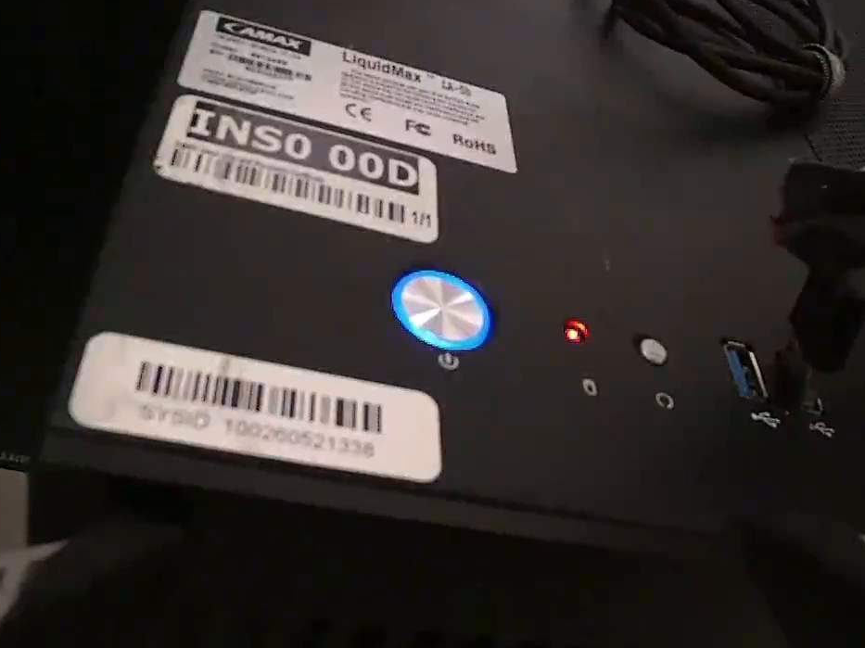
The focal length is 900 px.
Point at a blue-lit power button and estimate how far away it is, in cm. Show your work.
Location: (438, 308)
Endpoints: (392, 294), (491, 327)
Apparent size = sqrt((491 - 392)^2 + (327 - 294)^2) = 104 px
Actual size: about 1.8 cm
Depth = focal length * actual size / apparent size = 900 * 1.8 / 104 = 15.6 cm
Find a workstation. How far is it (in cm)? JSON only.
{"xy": [232, 109], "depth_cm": 16.8}
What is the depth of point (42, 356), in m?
0.683
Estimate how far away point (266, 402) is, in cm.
12.4
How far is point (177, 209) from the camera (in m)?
0.144
